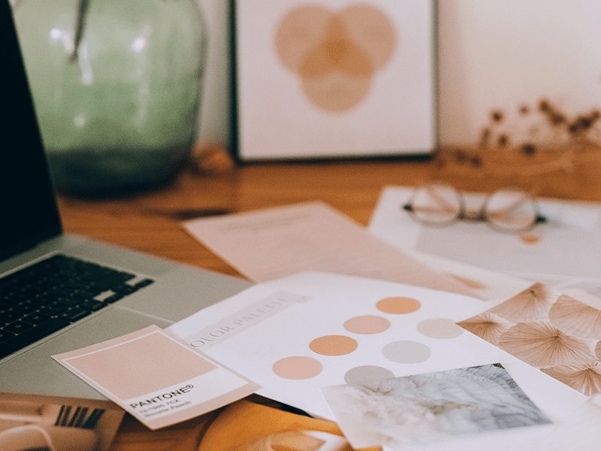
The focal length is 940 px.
how far away is the eyeglasses near (490, 210) from the camera in this shot
=> The eyeglasses near (490, 210) sits about 0.857 m away.
quick check: the pantone color card near (156, 376) or the eyeglass lens near (511, 210) closer to cam?
=> The nearer one is the pantone color card.
What's the depth to point (149, 192)?
=> Roughly 0.943 m.
Is point (104, 88) or point (83, 331) the nearer one?
=> It looks like point (83, 331) is nearer.
Depth to point (348, 58), please.
=> 1.035 m, roughly.
Calculate the distance from the eyeglasses near (490, 210) to the eyeglass lens near (511, 210).
=> The distance is about 0.019 m.
